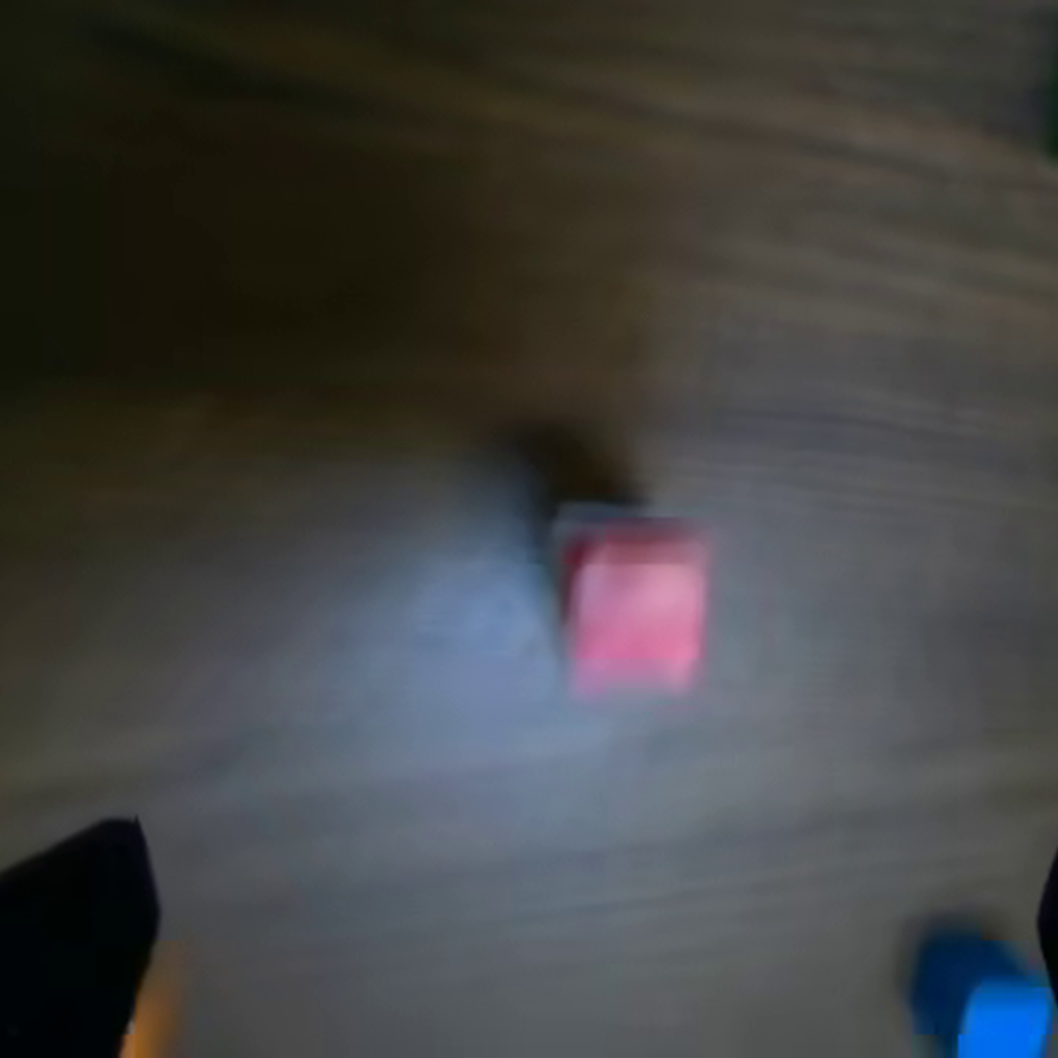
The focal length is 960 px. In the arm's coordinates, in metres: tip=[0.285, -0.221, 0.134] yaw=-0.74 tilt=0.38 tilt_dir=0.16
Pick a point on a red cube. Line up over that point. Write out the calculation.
Red cube: pixel (630, 601)
Going straight down, the gripper lands at: (485, 578)
Gap right in the picture ~ 0.026 m
Gap up in the picture ~ 0.004 m
Picture right, in the arm's axes = (cos(yaw), sin(yaw)) = (cos(-0.74), sin(-0.74)) = (0.738, -0.674)
Picture up, in the arm's axes = (-sin(yaw), cos(yaw)) = (0.674, 0.738)
Move = gap right * picture right + gap up * picture up = 0.026 * (0.738, -0.674) + 0.004 * (0.674, 0.738) = (0.022, -0.015) m
New position = tip + move = (0.285, -0.221) + (0.022, -0.015) = (0.307, -0.236) m
Length of the move = sqrt(0.022**2 + (-0.015)**2) = 0.027 m
Lined up before moving (within 0.02 m)? 0.027 >= 0.02, so no
